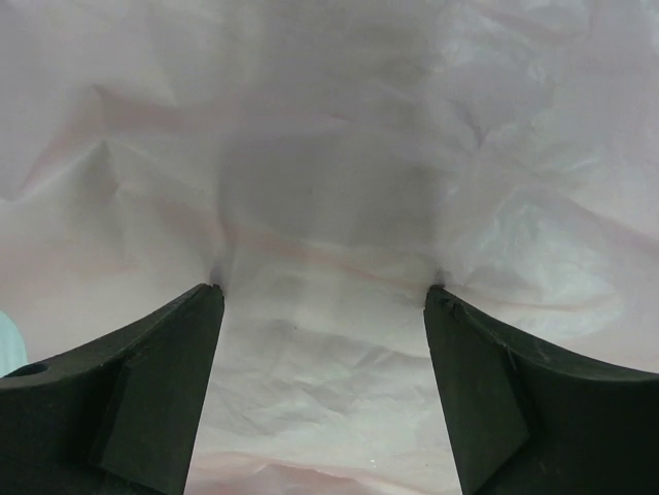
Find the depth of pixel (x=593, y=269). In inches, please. approx. 5.5 inches
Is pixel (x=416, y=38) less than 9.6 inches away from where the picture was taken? yes
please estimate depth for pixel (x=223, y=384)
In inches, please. approx. 6.3 inches
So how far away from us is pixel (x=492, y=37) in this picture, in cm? approx. 11.0 centimetres
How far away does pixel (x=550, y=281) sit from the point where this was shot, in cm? approx. 13.9 centimetres
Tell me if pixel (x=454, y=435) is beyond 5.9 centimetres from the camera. yes
